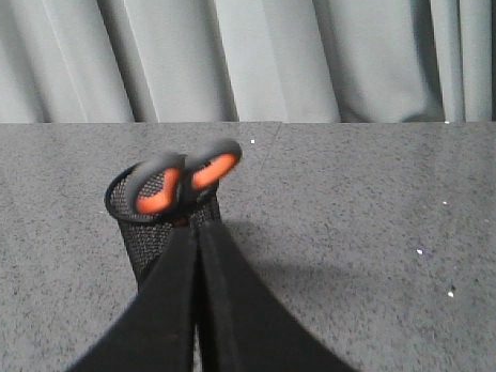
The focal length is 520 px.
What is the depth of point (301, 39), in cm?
60.5
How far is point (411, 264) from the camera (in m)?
0.41
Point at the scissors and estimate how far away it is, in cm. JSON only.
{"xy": [171, 182], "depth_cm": 33.2}
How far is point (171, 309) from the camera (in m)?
0.08
